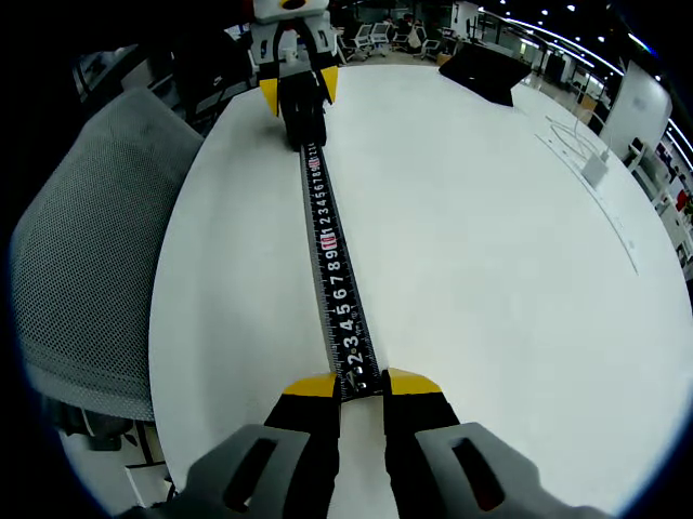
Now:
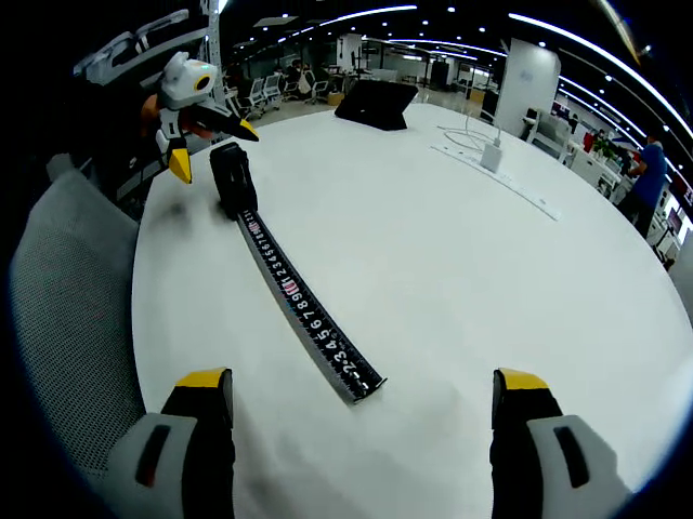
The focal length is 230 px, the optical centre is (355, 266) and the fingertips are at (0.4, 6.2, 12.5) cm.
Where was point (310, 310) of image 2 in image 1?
[339, 275]
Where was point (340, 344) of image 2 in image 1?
[356, 328]
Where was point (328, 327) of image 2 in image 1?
[351, 302]
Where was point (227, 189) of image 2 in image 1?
[294, 119]
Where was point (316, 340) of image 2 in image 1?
[333, 313]
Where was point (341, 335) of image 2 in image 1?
[362, 318]
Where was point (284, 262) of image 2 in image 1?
[332, 209]
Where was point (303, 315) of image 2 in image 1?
[330, 278]
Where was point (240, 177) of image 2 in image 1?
[307, 109]
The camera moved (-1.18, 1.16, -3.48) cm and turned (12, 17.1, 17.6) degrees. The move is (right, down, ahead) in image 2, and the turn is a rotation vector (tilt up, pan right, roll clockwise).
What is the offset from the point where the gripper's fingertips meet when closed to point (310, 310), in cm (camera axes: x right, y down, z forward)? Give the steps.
In image 1: (339, 275)
Lens distortion: small
With the camera's turn undone = (339, 275) rotated by (-12, -17.1, -17.6) degrees = (277, 342)
Disparity in x = 277 − 310 = -33 px
Pixels from centre = 277 − 355 = -78 px
Depth = (focal length × move right − pixels from centre × move ahead) ÷ disparity = (230 × (-1.18) − (-78) × (-3.48)) ÷ (-33) = (-271.4 − 271.44) ÷ (-33) = -542.84 ÷ (-33) = 16.4 cm
Right of the camera ≈ -3.3 cm
Down from the camera ≈ 3.3 cm
Offset = (right, down, depth) − fingertips = (-3.3, 3.3, 16.4) − (0.4, 6.2, 12.5) = (-3.7, -2.9, 3.9) cm
Between the fingers? no
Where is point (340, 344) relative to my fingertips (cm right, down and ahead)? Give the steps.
In image 1: (356, 328)
Lens distortion: small
With the camera's turn undone = (356, 328) rotated by (-12, -17.1, -17.6) degrees = (313, 394)
Disparity in y = 394 − 344 = 50 px
Pixels from centre = 394 − 266 = 128 px
Depth = (focal length × move down − pixels from centre × move ahead) ÷ disparity = (230 × 1.16 − 128 × (-3.48)) ÷ 50 = (266.8 − (-445.44)) ÷ 50 = 712.24 ÷ 50 = 14.2 cm
Right of the camera ≈ -1.0 cm
Down from the camera ≈ 5.1 cm
Offset = (right, down, depth) − fingertips = (-1.0, 5.1, 14.2) − (0.4, 6.2, 12.5) = (-1.4, -1.1, 1.7) cm
Between the fingers? no
